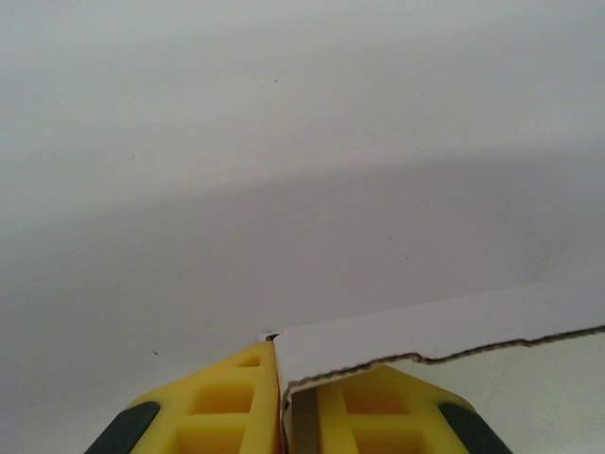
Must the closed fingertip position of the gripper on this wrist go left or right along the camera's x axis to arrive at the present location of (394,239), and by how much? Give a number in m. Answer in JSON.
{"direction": "right", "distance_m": 0.050}

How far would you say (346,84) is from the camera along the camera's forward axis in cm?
21.8

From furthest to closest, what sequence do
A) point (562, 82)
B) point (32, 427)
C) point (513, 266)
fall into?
1. point (562, 82)
2. point (513, 266)
3. point (32, 427)

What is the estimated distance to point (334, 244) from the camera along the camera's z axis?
196 millimetres

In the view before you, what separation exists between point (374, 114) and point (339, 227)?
0.235 feet

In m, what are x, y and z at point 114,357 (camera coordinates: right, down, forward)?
(-0.085, 0.061, 0.171)

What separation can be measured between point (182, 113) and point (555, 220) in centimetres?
22.2

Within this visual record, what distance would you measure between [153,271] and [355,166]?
12.0 cm

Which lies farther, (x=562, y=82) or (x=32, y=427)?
(x=562, y=82)

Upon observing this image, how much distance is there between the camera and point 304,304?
0.19 m

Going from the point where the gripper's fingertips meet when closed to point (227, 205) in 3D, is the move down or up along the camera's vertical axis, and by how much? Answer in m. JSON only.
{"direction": "up", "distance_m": 0.046}

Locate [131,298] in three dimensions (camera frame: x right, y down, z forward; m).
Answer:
(-0.080, 0.034, 0.177)

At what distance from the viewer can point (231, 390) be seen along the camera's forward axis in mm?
72

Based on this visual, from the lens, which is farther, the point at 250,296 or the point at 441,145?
the point at 441,145

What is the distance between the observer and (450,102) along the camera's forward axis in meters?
0.23

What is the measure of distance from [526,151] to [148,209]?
0.22 m

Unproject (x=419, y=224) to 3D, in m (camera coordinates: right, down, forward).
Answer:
(0.066, -0.001, 0.204)

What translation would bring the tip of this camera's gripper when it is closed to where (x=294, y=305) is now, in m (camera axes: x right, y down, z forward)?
(-0.004, 0.005, 0.093)

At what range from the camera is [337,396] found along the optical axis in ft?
0.22

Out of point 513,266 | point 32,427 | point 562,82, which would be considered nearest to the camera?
point 32,427

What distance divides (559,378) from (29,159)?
0.941 ft

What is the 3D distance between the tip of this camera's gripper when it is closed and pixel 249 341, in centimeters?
9.3

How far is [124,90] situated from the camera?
20.0 centimetres

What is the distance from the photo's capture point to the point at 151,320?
0.18 metres

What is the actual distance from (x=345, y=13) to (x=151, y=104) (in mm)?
131

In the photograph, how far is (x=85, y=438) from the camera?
0.532ft
